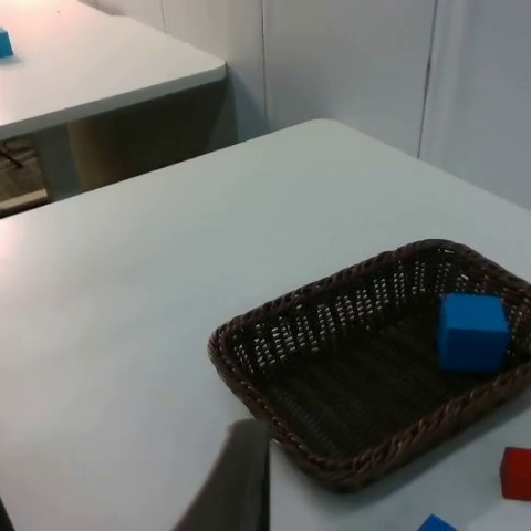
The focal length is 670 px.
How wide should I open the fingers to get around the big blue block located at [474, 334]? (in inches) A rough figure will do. 2
